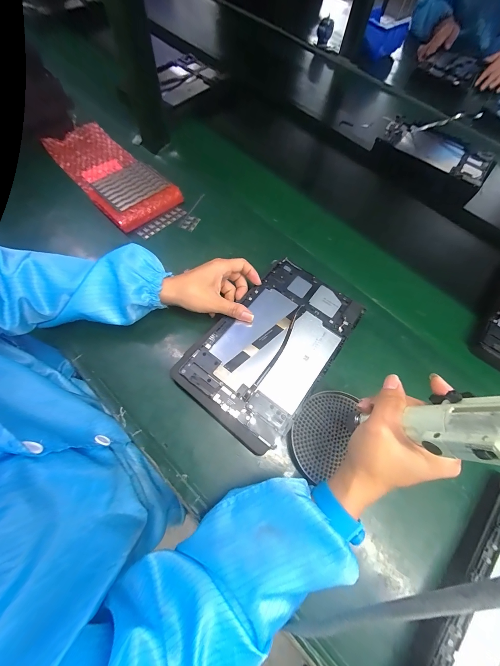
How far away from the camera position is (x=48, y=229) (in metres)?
0.464

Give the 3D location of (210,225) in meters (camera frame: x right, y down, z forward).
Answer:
(-0.070, -0.190, 0.454)

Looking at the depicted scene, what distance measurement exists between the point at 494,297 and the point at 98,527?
25.43 inches

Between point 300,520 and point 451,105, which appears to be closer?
point 300,520

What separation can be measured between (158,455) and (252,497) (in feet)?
0.399

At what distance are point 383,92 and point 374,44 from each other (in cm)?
20.6

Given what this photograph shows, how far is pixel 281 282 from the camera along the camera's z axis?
38.6 cm

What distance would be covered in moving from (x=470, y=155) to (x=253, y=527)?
83.4 centimetres

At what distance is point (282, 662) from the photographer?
0.705 m

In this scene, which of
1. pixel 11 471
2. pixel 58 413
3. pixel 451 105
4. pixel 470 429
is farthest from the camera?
pixel 451 105

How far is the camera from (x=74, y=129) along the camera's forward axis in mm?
517

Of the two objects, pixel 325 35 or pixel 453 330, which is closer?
pixel 453 330

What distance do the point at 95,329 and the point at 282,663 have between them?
102.0cm

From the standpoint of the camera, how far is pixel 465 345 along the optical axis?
0.405 metres

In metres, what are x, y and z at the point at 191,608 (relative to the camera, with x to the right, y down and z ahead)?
(-0.048, 0.228, 0.213)

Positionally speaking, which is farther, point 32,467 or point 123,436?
point 123,436

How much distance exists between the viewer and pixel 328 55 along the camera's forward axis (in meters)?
0.762

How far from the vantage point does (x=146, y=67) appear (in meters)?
0.406

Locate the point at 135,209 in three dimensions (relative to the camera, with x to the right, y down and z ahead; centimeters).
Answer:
(-19.1, -20.7, 43.0)

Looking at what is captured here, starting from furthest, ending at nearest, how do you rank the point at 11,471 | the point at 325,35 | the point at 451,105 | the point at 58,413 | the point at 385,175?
the point at 325,35 → the point at 451,105 → the point at 385,175 → the point at 58,413 → the point at 11,471

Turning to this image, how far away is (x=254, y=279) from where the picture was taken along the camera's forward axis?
37.0 cm

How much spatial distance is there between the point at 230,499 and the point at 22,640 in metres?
0.163

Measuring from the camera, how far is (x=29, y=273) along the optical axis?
305 millimetres
